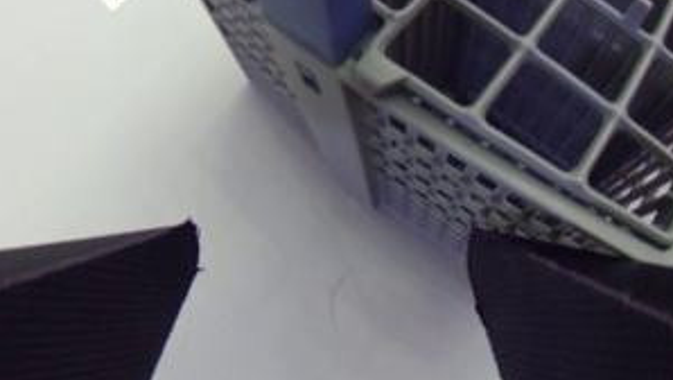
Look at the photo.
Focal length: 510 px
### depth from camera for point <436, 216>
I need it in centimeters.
Approx. 14.1 cm

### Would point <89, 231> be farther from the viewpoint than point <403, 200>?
Yes

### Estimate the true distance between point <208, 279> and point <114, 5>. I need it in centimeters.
Approx. 15.2 cm

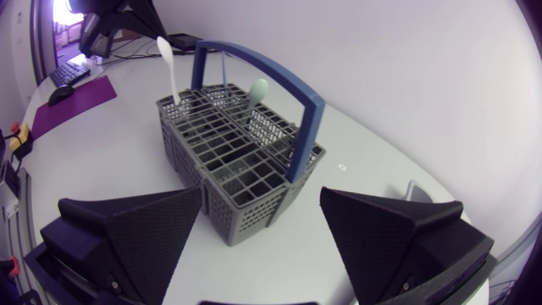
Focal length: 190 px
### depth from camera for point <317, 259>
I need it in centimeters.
Approx. 24.2 cm

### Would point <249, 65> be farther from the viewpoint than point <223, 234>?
Yes

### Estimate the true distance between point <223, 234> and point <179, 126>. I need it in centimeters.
Approx. 14.8 cm

